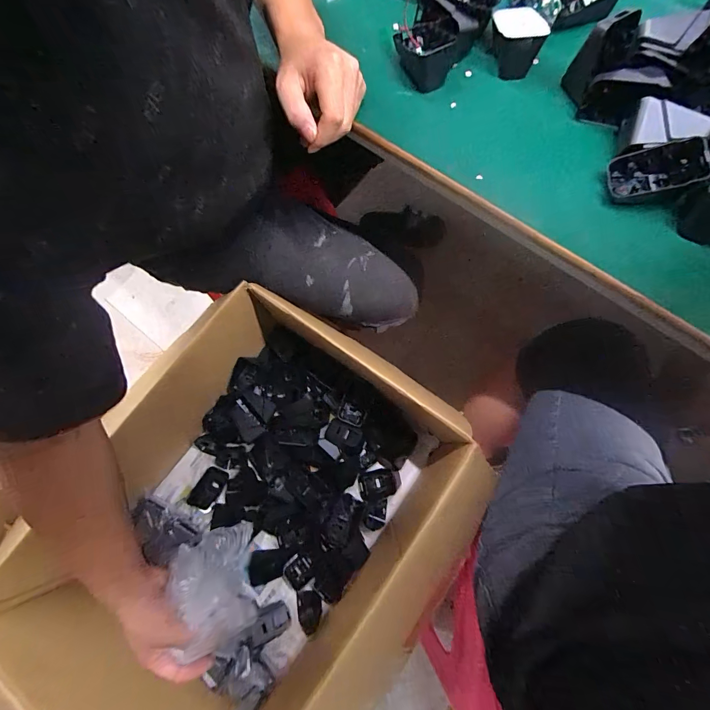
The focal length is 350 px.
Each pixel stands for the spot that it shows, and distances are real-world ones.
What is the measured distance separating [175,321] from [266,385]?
184 mm

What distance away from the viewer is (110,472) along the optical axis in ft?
1.21

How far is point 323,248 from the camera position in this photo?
1.715 ft

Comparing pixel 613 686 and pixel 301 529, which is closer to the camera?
pixel 613 686

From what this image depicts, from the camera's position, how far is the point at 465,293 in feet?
3.74

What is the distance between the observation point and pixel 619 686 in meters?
0.29

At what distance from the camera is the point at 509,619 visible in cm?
37.6

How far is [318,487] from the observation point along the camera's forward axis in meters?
0.58

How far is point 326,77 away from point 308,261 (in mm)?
236

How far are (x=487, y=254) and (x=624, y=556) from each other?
3.150 ft

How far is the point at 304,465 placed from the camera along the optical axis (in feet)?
1.93

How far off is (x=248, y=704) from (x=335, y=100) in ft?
2.53

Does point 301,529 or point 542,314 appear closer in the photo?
point 301,529

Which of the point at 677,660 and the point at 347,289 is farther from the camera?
the point at 347,289

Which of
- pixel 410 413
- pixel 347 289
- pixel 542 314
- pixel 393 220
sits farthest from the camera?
pixel 393 220

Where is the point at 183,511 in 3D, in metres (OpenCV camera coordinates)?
(-0.296, 0.271, 0.611)

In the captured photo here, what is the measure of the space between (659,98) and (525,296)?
0.78 metres

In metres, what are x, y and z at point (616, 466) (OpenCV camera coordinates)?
(0.304, 0.129, 0.412)

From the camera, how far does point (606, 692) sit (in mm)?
295

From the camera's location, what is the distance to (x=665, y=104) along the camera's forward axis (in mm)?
310

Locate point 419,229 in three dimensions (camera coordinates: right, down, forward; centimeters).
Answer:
(21.3, -41.7, 117.5)

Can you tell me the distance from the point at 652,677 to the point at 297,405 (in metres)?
0.50

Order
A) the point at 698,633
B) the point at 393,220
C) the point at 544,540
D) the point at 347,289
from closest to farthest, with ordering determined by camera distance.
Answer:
the point at 698,633 < the point at 544,540 < the point at 347,289 < the point at 393,220
